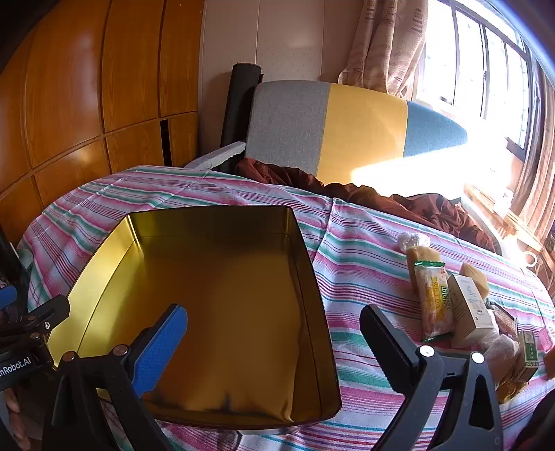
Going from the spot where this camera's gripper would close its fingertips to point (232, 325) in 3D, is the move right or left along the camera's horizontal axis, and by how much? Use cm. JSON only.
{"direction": "left", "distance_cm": 4.5}

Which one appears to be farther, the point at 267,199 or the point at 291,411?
the point at 267,199

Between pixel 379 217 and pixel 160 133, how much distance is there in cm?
118.0

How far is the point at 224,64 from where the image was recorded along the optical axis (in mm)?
999

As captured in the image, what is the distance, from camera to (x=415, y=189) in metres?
0.825

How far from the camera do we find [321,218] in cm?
39.5

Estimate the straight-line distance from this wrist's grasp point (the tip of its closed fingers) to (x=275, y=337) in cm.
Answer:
10.1

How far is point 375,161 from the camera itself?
0.836m

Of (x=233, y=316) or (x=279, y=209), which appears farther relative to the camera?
(x=279, y=209)

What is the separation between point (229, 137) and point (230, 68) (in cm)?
53.9

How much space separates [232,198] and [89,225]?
0.353 metres

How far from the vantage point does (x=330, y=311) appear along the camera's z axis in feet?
0.799

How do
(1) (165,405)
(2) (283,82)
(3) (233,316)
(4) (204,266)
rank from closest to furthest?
(1) (165,405), (3) (233,316), (4) (204,266), (2) (283,82)

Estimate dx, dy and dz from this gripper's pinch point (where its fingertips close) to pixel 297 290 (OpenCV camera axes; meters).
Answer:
(0.029, 0.023, 0.128)

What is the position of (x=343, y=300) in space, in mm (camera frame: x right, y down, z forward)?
(88, 73, 250)

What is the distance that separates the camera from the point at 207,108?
3.946ft

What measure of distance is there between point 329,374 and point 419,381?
0.107 m

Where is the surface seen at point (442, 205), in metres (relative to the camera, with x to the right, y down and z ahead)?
(0.542, -0.117, 0.517)

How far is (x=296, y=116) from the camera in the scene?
0.874 metres

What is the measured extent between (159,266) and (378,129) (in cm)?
97.1

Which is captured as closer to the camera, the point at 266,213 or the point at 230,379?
the point at 230,379

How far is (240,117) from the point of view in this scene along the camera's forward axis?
101.8 cm

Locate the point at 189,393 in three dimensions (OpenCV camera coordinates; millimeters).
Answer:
(-78, 141, 150)

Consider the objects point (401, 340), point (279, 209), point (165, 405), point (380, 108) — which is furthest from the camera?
point (380, 108)

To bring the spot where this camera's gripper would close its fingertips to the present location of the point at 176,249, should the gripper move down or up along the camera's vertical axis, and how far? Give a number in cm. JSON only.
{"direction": "up", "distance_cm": 2.4}

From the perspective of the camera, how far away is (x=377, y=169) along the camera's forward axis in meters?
0.850

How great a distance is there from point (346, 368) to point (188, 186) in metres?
0.512
